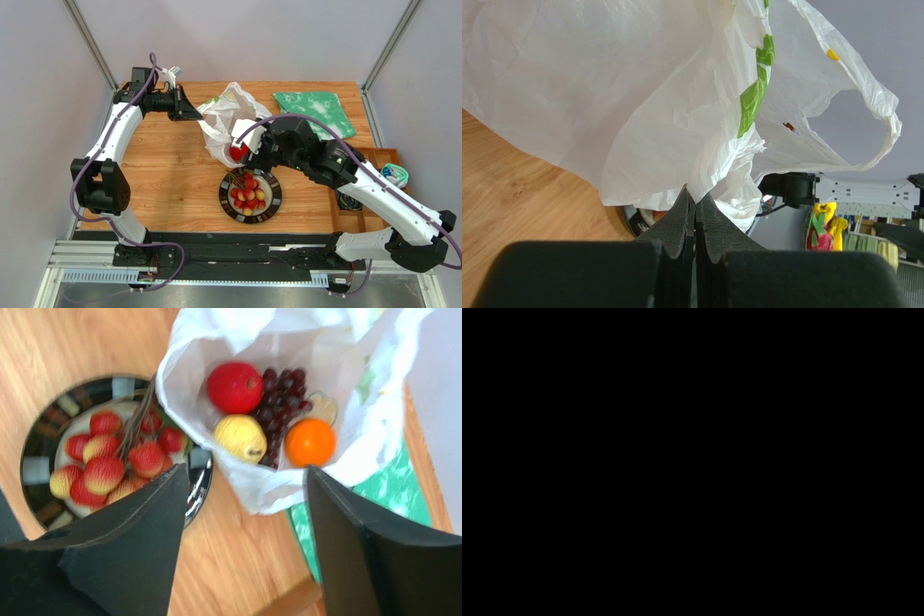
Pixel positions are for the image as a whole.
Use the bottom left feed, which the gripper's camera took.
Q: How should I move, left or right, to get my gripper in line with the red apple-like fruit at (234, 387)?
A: Left
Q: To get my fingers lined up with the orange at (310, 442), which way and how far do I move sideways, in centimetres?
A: Right 9.3 cm
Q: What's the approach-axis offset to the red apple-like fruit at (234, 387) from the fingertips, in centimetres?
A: About 24.1 cm
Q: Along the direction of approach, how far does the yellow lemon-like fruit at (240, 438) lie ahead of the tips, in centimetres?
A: About 17.8 cm
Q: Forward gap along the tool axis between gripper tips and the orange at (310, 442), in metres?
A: About 0.222 m
